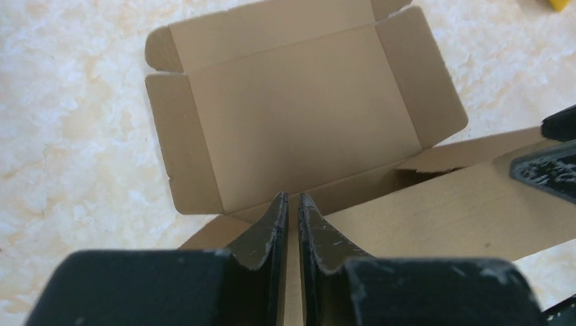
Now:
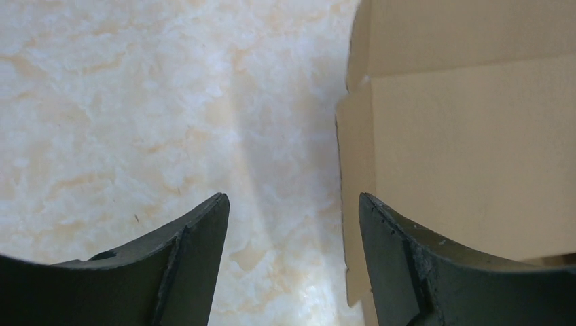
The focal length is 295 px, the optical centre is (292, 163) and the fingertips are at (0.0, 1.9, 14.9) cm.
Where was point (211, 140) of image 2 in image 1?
[71, 155]
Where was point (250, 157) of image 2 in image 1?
[114, 165]
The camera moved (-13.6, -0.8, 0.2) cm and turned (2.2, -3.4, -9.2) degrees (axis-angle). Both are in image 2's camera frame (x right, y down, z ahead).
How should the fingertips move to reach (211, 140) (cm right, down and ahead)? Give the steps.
In image 1: (71, 155)
Lens distortion: small
Without the rotation = (71, 155) rotated by (-2.2, 3.4, 9.2) degrees = (101, 134)
Disparity in x = 101 - 211 = -110 px
Pixels from centre = 101 - 292 = -191 px
Depth = (focal length * move right - pixels from centre * move ahead) / disparity = (295 * (-13.6) - (-191) * 0.2) / (-110) = (-4012 - (-38.2)) / (-110) = -3973.8 / (-110) = 36.1 cm
Right of the camera = (x - centre x) * depth / focal length = (211 - 292) * 36.1 / 295 = -9.9 cm
Down from the camera = (y - centre y) * depth / focal length = (140 - 163) * 36.1 / 295 = -2.8 cm
Offset = (right, down, depth) - fingertips = (-9.9, -2.8, 36.1) - (0.0, 1.9, 14.9) = (-9.9, -4.7, 21.2) cm
Between the fingers? no
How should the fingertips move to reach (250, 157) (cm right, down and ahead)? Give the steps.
In image 1: (114, 165)
Lens distortion: small
Without the rotation = (114, 165) rotated by (-2.2, 3.4, 9.2) degrees = (138, 150)
Disparity in x = 138 - 250 = -112 px
Pixels from centre = 138 - 292 = -154 px
Depth = (focal length * move right - pixels from centre * move ahead) / disparity = (295 * (-13.6) - (-154) * 0.2) / (-112) = (-4012 - (-30.8)) / (-112) = -3981.2 / (-112) = 35.5 cm
Right of the camera = (x - centre x) * depth / focal length = (250 - 292) * 35.5 / 295 = -5.1 cm
Down from the camera = (y - centre y) * depth / focal length = (157 - 163) * 35.5 / 295 = -0.7 cm
Offset = (right, down, depth) - fingertips = (-5.1, -0.7, 35.5) - (0.0, 1.9, 14.9) = (-5.1, -2.6, 20.6) cm
Between the fingers? no
